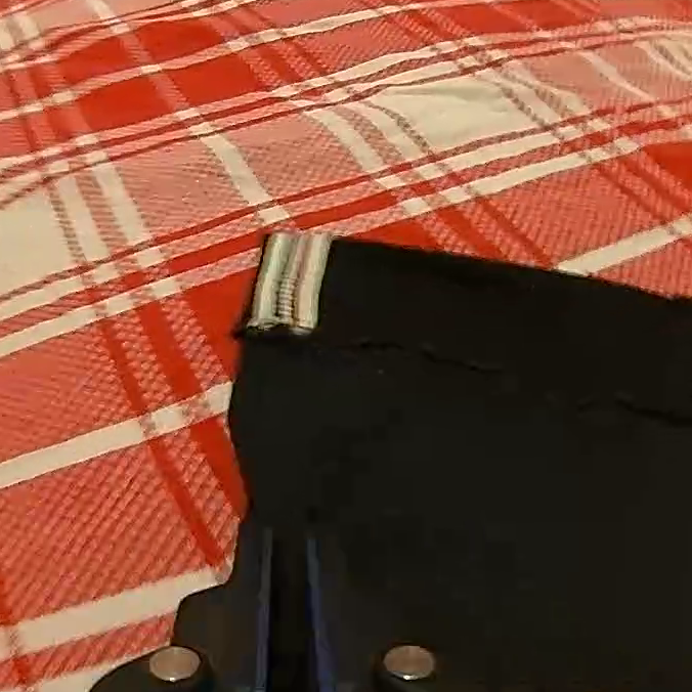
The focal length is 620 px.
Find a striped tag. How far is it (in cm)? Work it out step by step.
Position in the image: (289, 287)
Edges: (257, 276), (322, 287)
Apparent span = √((322 − 257)² + (287 − 276)²) = 66 px
Physical span ≈ 1.7 cm
Depth = focal length × physical span ÷ apparent span = 620 × 1.7 ÷ 66 = 16.0 cm
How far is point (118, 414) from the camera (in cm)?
14.3
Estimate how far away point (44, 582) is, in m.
0.122
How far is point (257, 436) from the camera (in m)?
0.137
